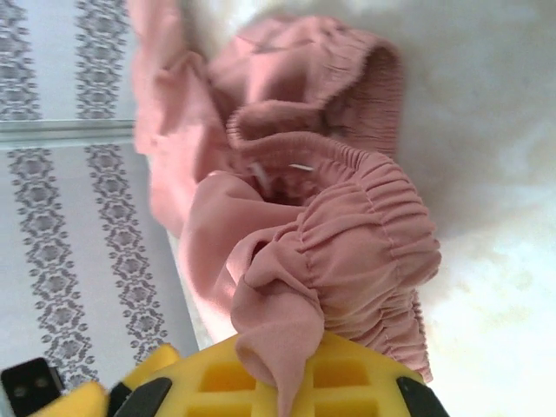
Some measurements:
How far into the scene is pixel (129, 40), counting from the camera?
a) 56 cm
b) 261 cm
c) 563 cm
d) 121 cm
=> a
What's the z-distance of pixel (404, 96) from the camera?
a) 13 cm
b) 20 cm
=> b
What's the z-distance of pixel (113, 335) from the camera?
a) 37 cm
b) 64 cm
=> b
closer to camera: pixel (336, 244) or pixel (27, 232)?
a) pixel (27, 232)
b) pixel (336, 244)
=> b
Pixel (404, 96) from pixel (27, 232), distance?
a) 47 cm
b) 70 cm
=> b
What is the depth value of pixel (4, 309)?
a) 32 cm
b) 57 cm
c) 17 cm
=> b
